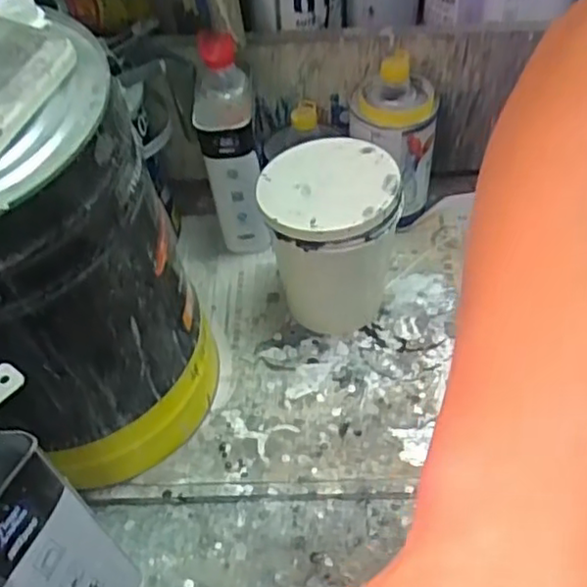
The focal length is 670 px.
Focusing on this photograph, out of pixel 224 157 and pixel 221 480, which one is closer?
pixel 221 480

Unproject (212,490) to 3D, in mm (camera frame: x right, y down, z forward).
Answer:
(-85, 209, 681)

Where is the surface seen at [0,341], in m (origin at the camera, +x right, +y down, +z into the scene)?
(-0.207, 0.038, 0.488)

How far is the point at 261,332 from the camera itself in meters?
0.81

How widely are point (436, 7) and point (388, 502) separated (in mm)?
628

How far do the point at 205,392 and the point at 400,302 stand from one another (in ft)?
0.88

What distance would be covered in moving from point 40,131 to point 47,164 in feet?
0.11

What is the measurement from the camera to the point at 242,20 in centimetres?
79.9

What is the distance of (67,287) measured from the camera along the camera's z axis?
1.585 ft

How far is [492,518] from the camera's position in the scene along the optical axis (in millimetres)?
150

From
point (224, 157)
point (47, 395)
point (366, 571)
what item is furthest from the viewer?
point (224, 157)

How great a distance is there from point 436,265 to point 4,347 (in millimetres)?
555

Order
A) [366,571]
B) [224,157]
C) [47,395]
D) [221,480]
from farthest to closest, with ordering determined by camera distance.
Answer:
[224,157] → [221,480] → [366,571] → [47,395]

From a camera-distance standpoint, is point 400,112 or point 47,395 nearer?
point 47,395

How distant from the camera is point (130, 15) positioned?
88.5 centimetres

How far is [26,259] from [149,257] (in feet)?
0.41

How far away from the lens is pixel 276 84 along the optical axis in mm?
885

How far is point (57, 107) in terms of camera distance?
481mm

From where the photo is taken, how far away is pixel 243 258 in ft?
2.96

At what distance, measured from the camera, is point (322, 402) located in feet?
2.42

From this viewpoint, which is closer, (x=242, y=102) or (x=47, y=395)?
(x=47, y=395)

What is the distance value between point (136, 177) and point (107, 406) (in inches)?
7.96

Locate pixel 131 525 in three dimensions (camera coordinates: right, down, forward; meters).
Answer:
(-0.168, 0.244, 0.674)
